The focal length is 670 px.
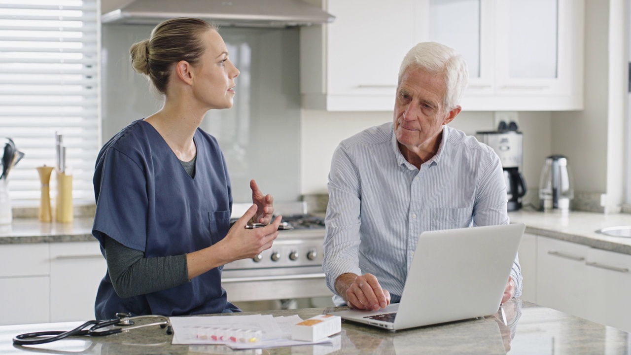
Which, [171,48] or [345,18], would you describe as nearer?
[171,48]

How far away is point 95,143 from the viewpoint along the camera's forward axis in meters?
3.33

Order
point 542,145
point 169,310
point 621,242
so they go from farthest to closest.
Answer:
1. point 542,145
2. point 621,242
3. point 169,310

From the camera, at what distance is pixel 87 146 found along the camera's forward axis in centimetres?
333

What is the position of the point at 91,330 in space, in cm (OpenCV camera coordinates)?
(-47, 32, 141)

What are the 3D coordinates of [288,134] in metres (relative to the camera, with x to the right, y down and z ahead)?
(-0.14, -0.23, 3.59)

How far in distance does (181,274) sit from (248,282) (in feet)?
4.54

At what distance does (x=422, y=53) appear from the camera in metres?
1.84

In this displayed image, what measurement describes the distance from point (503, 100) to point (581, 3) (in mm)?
699

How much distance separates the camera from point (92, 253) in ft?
9.25

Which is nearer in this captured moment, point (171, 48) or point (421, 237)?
point (421, 237)

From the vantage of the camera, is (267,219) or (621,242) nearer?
(267,219)

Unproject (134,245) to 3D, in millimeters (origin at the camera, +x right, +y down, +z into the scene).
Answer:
(-437, 163, 1618)

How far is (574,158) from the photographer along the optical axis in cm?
375

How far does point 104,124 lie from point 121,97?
0.16 metres

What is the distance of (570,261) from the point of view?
2.88m

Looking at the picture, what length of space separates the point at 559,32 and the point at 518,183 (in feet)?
2.71

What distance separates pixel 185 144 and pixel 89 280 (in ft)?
4.21

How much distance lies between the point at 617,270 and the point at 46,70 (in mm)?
2739

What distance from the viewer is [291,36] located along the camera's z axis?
355 cm

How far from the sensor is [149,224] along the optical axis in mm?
1669

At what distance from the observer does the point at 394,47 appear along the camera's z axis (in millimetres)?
3260

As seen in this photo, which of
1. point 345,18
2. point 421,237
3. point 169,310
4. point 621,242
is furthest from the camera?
point 345,18
